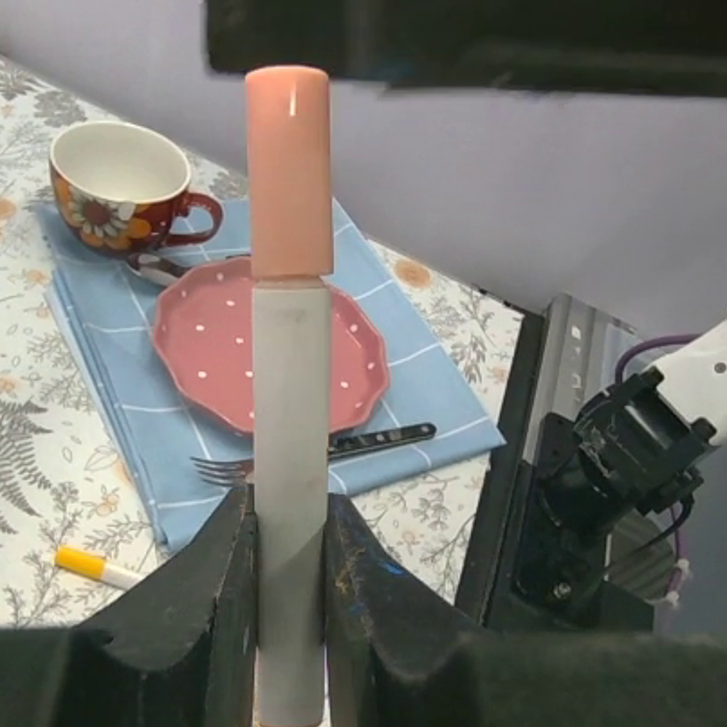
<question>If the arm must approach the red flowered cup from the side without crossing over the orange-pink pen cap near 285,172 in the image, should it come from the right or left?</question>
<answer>Left.</answer>
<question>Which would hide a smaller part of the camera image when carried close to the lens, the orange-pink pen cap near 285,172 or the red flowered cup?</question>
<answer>The orange-pink pen cap.</answer>
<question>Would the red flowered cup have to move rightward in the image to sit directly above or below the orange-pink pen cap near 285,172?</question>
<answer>Yes.</answer>
